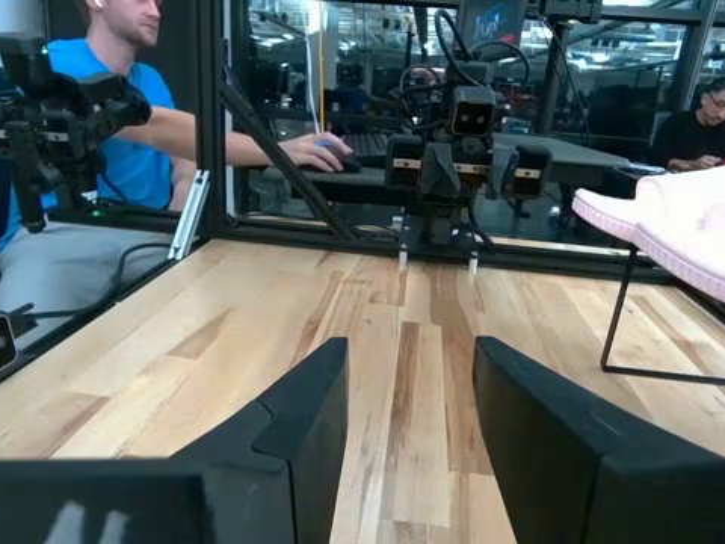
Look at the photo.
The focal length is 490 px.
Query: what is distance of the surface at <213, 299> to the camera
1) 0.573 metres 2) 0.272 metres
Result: 1
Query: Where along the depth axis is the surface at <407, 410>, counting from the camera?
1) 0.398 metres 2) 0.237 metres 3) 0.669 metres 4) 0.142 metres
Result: 1
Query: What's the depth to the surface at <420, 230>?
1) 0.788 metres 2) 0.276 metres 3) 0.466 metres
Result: 1
